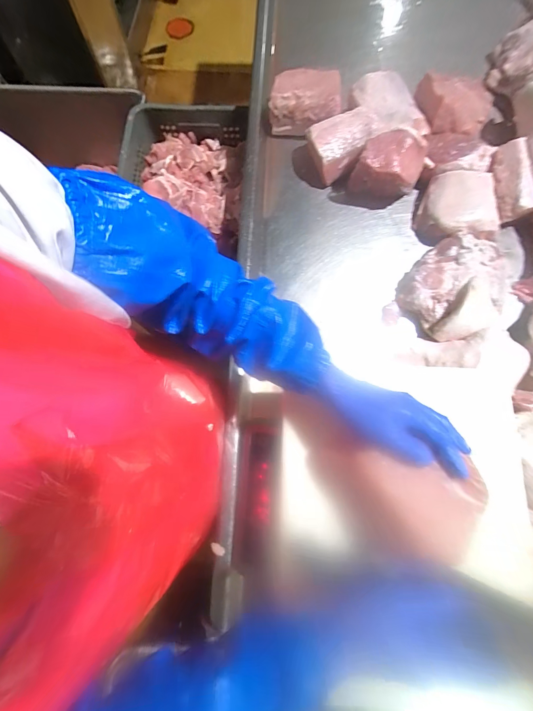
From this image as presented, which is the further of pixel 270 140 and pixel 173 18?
pixel 173 18

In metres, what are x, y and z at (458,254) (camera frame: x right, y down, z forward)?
(0.343, -0.180, 0.547)

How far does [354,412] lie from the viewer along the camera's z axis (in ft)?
1.054

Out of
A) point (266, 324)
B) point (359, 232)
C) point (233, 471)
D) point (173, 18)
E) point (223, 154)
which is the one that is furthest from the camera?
point (173, 18)

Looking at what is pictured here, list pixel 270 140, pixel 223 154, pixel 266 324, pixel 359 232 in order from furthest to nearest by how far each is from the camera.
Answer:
pixel 223 154
pixel 270 140
pixel 359 232
pixel 266 324

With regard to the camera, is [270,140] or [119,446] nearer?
[119,446]

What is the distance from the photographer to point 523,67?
63.6 cm

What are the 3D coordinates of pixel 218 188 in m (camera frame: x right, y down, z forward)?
(-0.130, -0.447, 0.821)

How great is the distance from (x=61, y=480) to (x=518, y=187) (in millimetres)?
788

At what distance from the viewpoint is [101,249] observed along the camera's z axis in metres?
0.231

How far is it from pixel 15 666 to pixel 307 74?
2.951ft

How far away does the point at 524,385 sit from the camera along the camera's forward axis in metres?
0.498

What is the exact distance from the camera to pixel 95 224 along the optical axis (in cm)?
22.8

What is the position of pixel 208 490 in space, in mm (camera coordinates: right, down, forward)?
(-77, 178, 403)

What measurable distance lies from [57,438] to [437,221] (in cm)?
67.1

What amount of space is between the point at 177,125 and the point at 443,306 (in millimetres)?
846

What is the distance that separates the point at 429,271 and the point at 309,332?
1.161 ft

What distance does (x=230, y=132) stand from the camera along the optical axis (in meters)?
0.857

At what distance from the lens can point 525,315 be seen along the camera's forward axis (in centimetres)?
56.5

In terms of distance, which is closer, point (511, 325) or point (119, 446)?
point (119, 446)

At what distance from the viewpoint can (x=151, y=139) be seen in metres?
0.911

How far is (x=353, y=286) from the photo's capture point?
1.960ft

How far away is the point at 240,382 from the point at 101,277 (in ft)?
1.094
